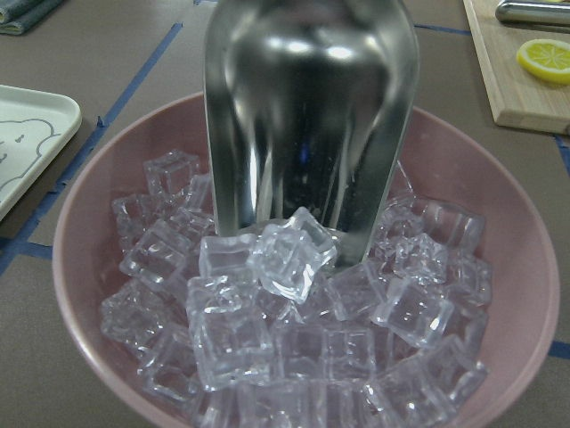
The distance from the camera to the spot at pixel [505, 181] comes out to 20 cm.
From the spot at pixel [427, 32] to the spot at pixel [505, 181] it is 36 cm.
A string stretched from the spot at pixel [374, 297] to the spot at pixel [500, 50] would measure 38 cm.
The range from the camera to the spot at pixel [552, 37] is 46 cm.
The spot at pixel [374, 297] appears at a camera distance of 19 cm.
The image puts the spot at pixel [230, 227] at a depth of 20 cm.
